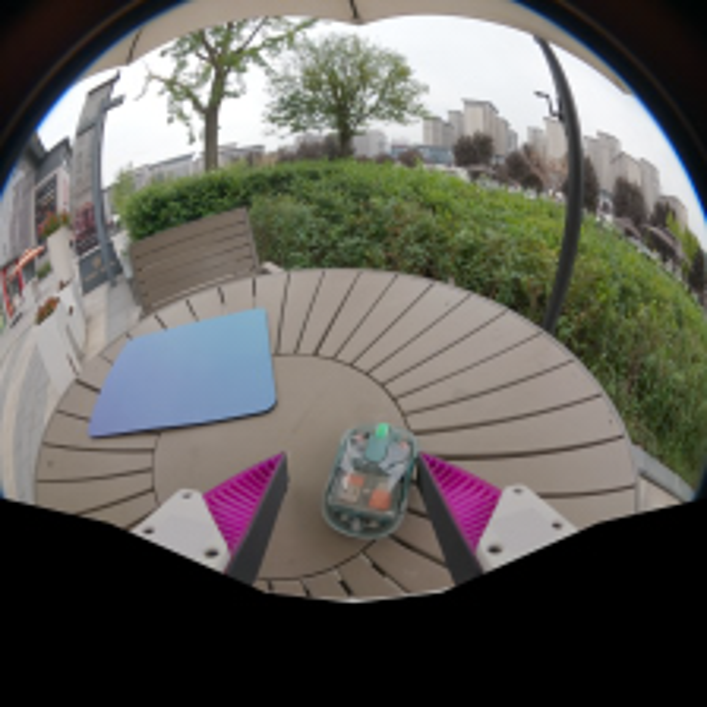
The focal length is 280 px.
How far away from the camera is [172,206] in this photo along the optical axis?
88.15 inches

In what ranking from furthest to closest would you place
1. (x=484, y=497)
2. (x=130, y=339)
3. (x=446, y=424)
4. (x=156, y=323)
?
1. (x=156, y=323)
2. (x=130, y=339)
3. (x=446, y=424)
4. (x=484, y=497)

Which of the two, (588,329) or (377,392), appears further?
(588,329)

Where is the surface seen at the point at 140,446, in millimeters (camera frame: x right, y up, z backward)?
(-219, -96, -205)

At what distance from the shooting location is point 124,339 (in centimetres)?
36.2

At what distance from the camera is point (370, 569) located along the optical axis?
140mm

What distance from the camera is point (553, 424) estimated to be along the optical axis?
0.729 feet

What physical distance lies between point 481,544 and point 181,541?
0.099 meters

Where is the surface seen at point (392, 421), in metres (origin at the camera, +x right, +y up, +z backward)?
(0.035, -0.062, -0.242)

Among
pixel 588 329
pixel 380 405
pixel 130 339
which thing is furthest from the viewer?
pixel 588 329

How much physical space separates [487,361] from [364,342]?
153mm

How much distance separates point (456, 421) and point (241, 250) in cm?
95.1

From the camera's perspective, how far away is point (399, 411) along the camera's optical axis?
0.824ft

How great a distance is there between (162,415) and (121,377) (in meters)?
0.133

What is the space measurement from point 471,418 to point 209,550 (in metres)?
0.239

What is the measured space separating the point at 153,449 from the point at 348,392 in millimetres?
212

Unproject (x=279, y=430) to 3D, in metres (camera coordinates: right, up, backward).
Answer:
(-0.067, -0.070, -0.235)

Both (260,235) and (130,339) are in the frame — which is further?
(260,235)

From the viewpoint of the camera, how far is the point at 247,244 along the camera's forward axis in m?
0.921

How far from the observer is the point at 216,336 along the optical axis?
13.81 inches

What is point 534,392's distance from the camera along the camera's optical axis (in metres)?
0.259

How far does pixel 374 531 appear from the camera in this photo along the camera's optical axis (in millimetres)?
141

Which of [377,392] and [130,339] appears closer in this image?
[377,392]
